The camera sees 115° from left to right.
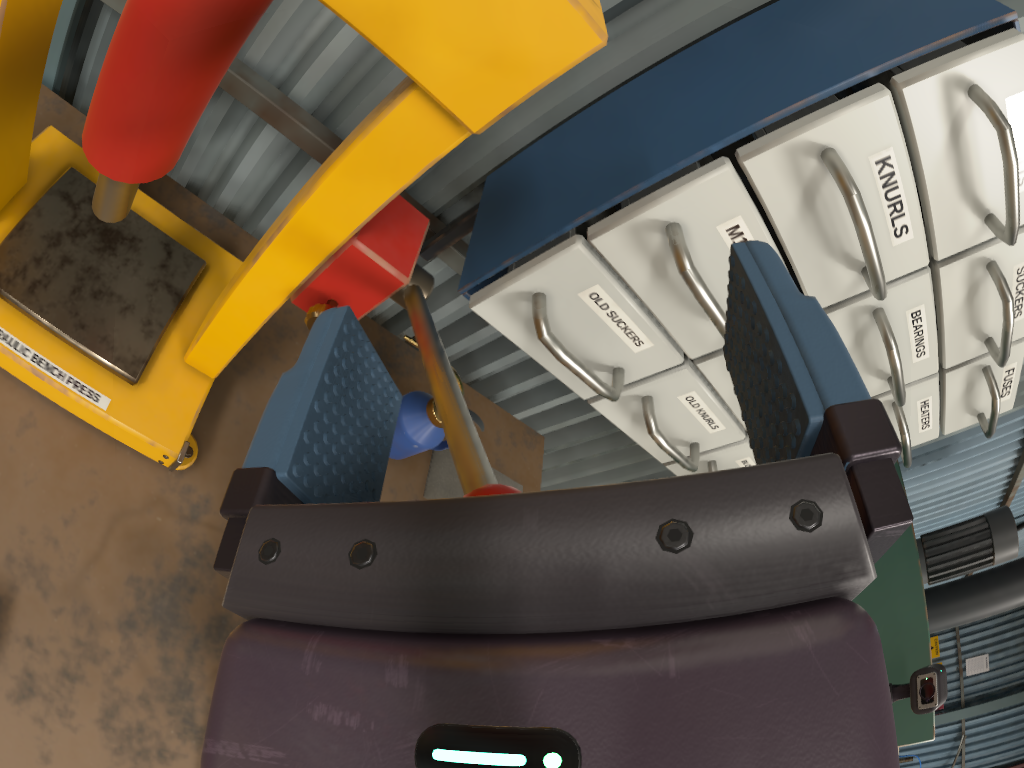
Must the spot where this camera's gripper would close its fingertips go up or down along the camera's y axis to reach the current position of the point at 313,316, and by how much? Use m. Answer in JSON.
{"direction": "up", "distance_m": 0.030}

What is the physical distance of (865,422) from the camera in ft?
0.22

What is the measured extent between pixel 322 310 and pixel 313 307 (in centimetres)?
1.0

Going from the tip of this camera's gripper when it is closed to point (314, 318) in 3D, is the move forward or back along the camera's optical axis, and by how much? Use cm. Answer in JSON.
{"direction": "forward", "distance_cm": 19.0}

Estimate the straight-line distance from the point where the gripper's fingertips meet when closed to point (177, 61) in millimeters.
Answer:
245

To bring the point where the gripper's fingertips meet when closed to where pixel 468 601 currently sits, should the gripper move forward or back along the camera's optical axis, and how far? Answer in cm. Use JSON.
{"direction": "back", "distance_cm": 7.0}

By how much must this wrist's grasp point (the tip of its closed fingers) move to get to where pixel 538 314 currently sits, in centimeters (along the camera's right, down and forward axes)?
(1.2, -3.9, 26.1)

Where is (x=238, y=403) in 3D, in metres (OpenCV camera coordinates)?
(-0.312, 0.022, 0.523)

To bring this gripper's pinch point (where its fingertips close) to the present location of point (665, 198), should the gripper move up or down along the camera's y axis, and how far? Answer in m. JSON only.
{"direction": "up", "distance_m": 0.110}

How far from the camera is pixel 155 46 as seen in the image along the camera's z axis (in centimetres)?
17.2

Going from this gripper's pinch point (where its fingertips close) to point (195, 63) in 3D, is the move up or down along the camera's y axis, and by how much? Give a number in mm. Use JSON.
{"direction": "up", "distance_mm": 155}

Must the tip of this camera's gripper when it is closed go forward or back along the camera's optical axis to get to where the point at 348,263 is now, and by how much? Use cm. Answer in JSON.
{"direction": "forward", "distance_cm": 17.9}

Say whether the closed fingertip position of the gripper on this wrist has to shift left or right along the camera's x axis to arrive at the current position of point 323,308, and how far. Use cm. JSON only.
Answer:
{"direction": "left", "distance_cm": 13.4}

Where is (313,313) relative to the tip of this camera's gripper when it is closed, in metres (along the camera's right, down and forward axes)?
(-0.141, -0.032, 0.189)

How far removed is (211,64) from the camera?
204 mm

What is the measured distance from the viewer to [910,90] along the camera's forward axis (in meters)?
0.21

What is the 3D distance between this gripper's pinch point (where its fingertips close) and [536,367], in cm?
79.0

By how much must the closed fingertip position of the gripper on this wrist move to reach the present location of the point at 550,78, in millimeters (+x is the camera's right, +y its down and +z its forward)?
(8, -118, 63)

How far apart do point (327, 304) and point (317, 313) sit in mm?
10

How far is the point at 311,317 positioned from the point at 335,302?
0.02m
